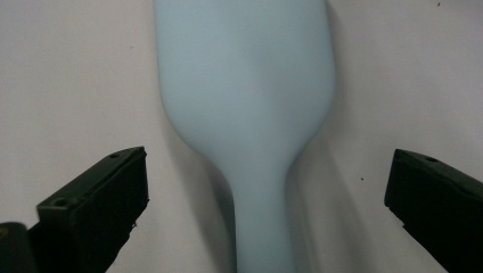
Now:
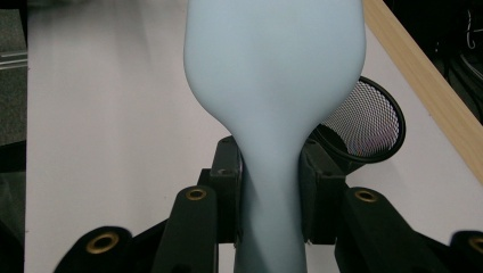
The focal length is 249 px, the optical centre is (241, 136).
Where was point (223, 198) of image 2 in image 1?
on the gripper
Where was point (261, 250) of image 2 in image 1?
moved
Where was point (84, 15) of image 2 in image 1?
out of view
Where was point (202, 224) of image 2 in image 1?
on the gripper
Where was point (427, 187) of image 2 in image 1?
out of view
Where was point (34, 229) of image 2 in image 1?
out of view
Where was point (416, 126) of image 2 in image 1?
out of view
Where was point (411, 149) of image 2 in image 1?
out of view
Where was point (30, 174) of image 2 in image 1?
out of view
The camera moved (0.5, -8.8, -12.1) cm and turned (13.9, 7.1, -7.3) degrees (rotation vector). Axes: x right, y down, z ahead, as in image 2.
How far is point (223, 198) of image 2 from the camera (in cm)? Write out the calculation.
Match in image 1: it moves with the camera, so can't triangulate
Depth ≈ 7.3 cm
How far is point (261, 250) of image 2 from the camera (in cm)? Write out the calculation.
Match in image 1: it moved, so can't triangulate
Depth ≈ 8.0 cm
